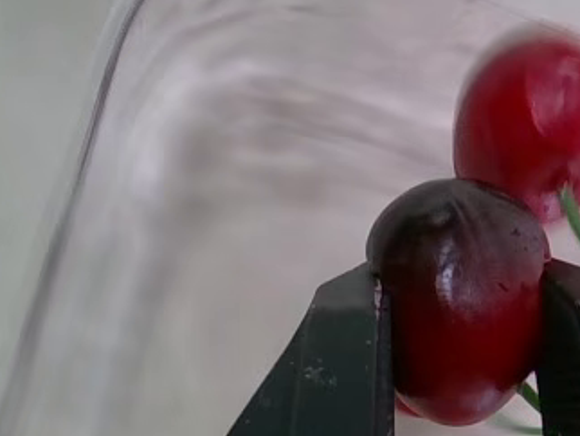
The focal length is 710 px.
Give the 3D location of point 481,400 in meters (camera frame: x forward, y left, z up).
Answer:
(0.084, -0.024, -0.023)

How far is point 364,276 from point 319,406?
1.09 inches

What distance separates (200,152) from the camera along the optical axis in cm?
18.6

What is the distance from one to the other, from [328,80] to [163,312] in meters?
0.075

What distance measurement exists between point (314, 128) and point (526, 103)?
9.4 cm

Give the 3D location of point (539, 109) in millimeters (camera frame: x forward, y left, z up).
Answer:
(103, -38, 17)

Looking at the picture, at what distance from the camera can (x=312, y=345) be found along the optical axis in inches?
2.85

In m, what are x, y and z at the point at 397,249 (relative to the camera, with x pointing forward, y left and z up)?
(0.087, -0.013, -0.004)

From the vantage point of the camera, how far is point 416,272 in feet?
0.274

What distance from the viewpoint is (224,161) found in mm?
187

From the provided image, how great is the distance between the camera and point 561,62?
110 millimetres

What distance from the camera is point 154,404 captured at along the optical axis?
17.9cm

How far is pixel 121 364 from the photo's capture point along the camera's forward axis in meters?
0.178

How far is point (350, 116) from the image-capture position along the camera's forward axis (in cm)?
19.6

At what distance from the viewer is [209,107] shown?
0.613 ft
